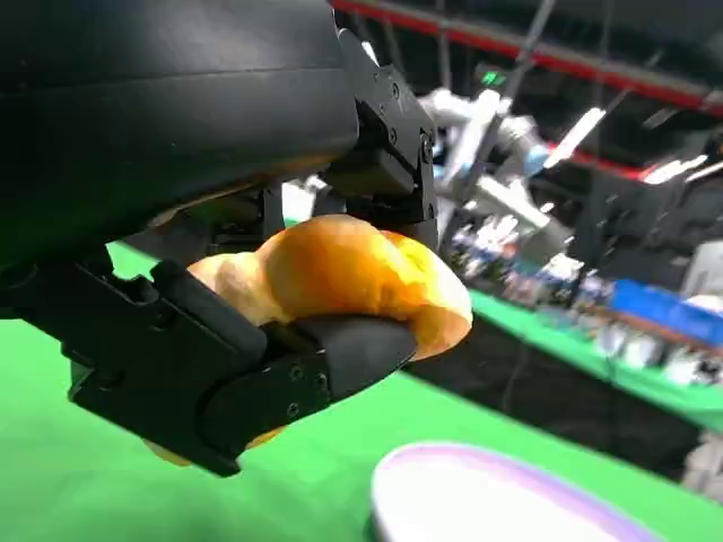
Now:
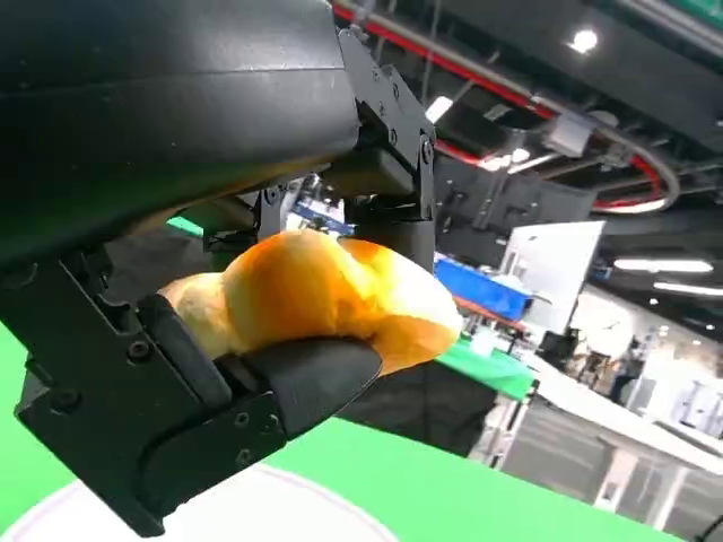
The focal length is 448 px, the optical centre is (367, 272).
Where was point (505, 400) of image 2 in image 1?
[715, 439]
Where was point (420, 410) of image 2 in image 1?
[606, 442]
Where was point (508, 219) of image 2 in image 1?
[689, 235]
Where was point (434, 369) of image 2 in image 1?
[620, 399]
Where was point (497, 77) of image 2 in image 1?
[660, 80]
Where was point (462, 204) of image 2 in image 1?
[629, 222]
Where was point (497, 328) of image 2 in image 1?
[695, 355]
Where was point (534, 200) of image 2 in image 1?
[720, 212]
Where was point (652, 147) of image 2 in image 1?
out of view
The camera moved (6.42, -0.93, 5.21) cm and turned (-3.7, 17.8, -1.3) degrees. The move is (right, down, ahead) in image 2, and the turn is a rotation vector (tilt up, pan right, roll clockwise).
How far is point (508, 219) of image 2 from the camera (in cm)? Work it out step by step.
Same point in image 1: (689, 235)
Lens distortion: small
Without the rotation = (689, 235) rotated by (3.7, -17.8, 1.3) degrees = (514, 218)
Shift in x = 514 − 508 = 6 px, too small to triangulate
Estimated depth ≈ 232.4 cm
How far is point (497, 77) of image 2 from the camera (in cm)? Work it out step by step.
Same point in image 1: (660, 80)
Lens distortion: small
Without the rotation = (660, 80) rotated by (3.7, -17.8, 1.3) degrees = (499, 78)
Shift in x = 499 − 497 = 2 px, too small to triangulate
Estimated depth ≈ 403.9 cm
